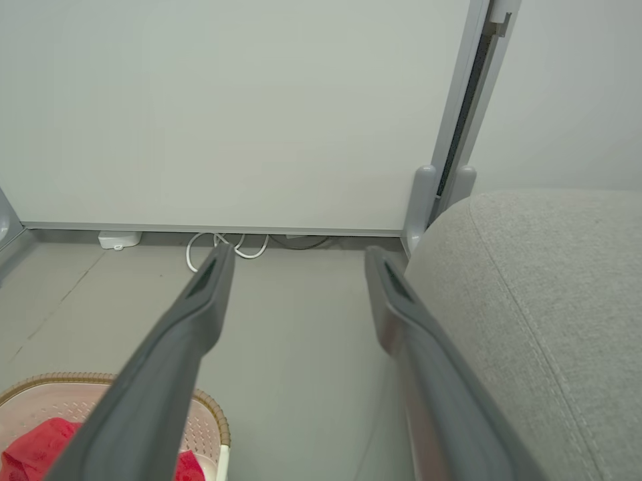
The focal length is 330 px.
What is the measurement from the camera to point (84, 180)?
0.671 meters

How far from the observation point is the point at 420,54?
1.765ft

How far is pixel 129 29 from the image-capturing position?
50.2 centimetres

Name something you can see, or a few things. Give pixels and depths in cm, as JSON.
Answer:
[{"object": "seat", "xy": [578, 308], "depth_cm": 23.4}, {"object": "basket", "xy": [210, 407], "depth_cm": 35.3}]

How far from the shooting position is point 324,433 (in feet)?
1.605

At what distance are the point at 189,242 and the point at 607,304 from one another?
2.632 ft

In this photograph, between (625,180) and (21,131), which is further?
(625,180)

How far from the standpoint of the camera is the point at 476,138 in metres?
0.632

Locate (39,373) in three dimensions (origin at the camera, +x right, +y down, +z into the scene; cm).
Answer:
(-49.2, 23.3, 52.8)

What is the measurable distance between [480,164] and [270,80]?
0.437 meters

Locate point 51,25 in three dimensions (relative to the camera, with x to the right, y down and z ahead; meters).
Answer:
(-0.447, -0.358, 0.491)

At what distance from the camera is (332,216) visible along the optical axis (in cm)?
73.8

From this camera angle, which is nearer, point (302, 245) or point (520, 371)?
point (520, 371)

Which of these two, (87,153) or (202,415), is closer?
(202,415)

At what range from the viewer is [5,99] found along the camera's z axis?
561 millimetres

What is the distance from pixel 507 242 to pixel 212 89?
0.521 m

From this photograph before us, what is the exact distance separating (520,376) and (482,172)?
0.544 metres

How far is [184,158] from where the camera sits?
645 mm
